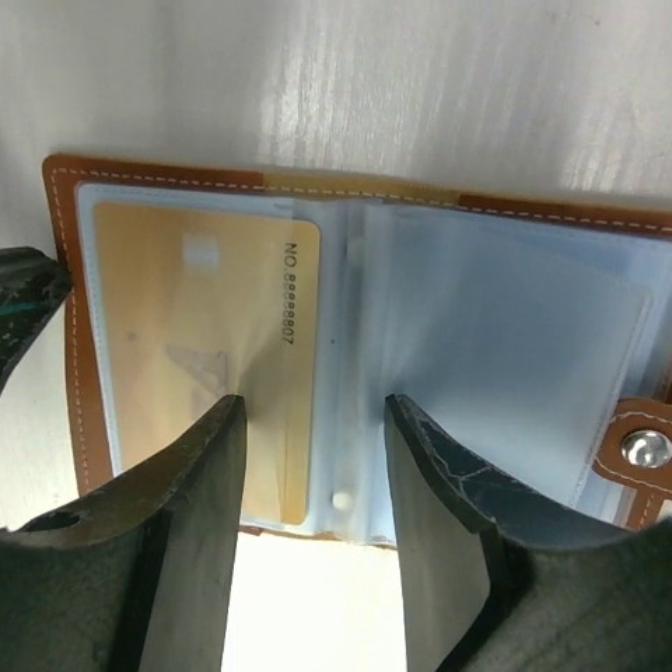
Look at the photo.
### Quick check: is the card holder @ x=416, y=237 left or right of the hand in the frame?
right

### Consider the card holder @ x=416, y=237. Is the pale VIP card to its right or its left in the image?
left

